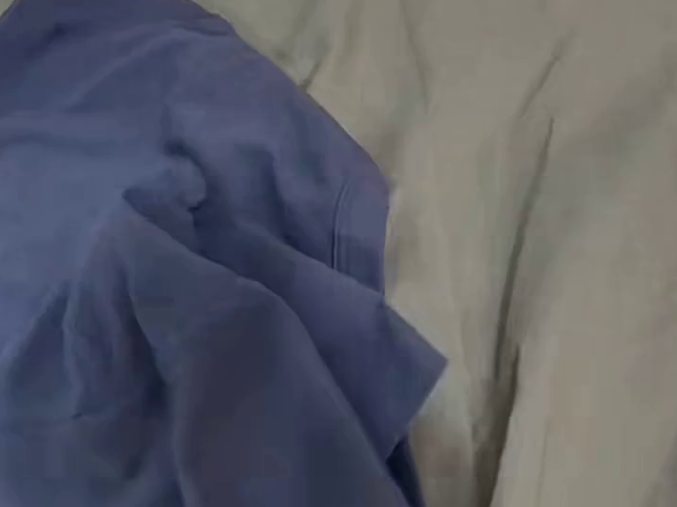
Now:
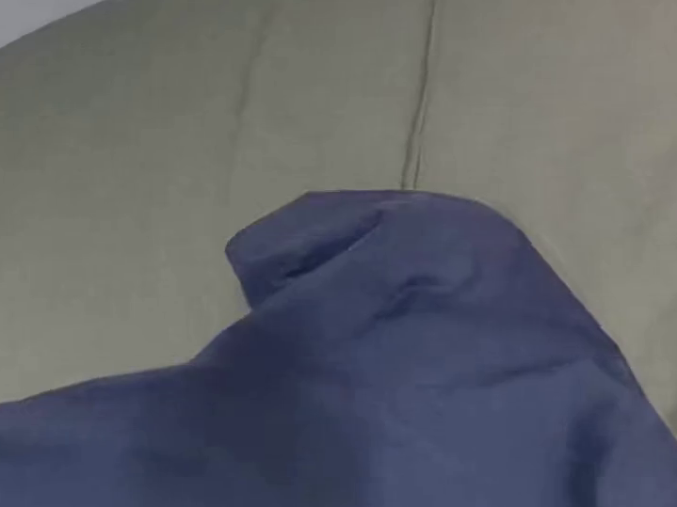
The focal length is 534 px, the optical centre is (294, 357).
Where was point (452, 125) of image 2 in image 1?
out of view
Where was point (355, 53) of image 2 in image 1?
out of view
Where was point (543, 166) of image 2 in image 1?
out of view
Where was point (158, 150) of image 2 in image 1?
out of view
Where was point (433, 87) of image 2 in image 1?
out of view
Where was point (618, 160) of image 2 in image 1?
out of view
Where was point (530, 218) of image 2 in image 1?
out of view
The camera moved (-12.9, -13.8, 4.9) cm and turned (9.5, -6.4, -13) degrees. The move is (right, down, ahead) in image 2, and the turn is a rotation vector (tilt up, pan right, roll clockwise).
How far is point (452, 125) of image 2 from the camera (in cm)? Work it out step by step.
Match in image 1: out of view, so can't triangulate
Depth by eye ≈ 34.7 cm
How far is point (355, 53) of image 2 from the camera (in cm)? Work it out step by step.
Match in image 1: out of view, so can't triangulate
Depth by eye ≈ 43.3 cm
